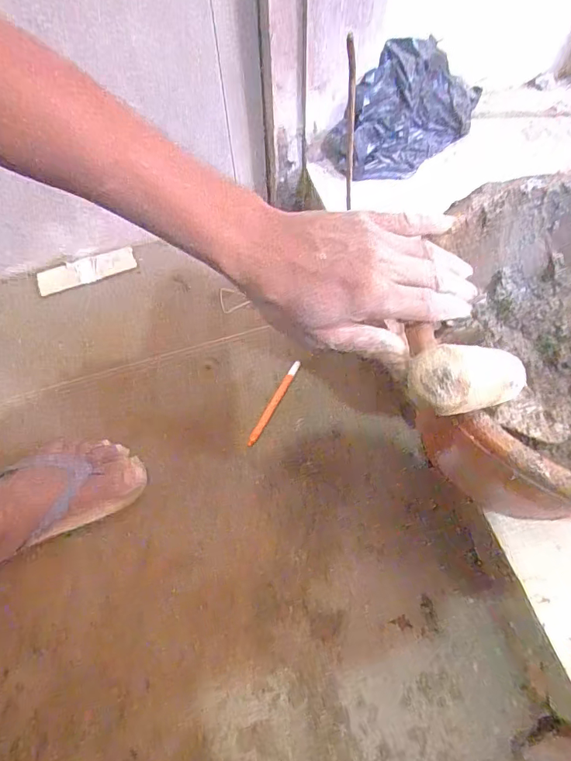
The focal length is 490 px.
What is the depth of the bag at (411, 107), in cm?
64.7
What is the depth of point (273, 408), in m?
0.611
